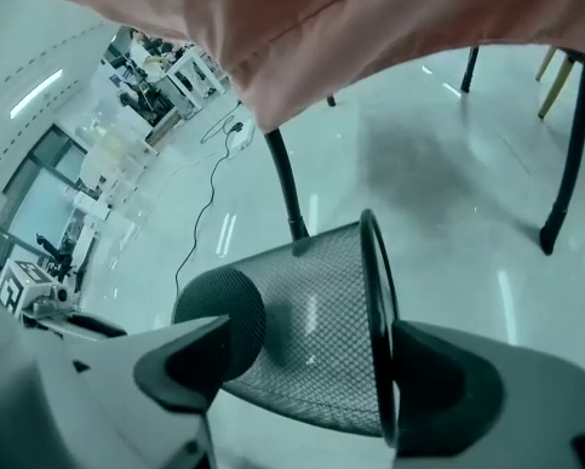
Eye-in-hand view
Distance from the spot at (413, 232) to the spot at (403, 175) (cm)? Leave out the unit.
14
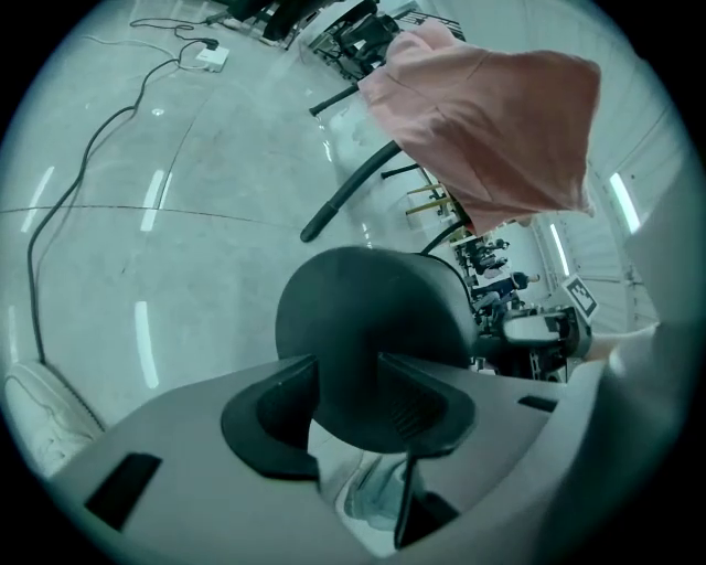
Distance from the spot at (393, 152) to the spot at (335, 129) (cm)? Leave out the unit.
58
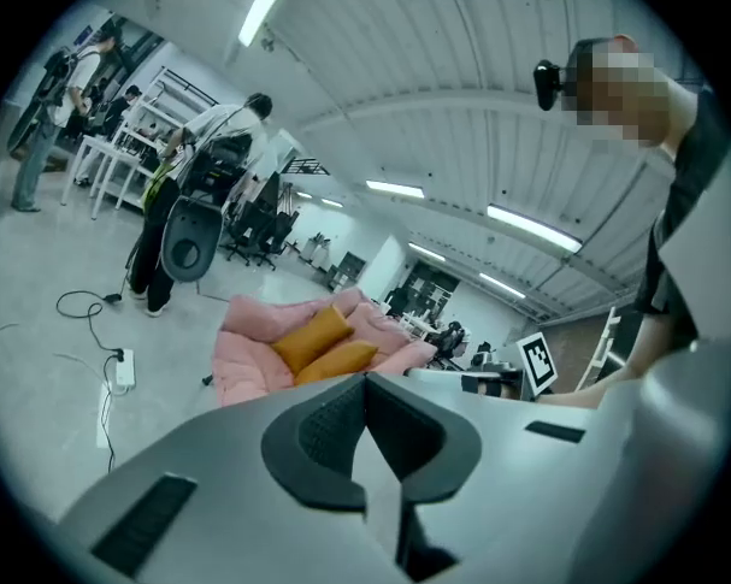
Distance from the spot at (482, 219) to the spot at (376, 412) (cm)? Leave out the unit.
343
